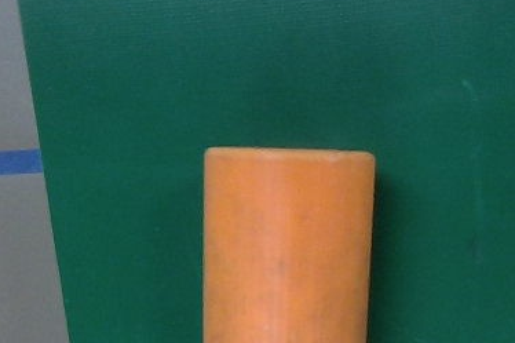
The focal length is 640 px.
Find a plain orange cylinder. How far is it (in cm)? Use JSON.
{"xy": [287, 248], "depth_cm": 15.5}
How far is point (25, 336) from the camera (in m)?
0.291
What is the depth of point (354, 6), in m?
0.179
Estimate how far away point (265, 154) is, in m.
0.152
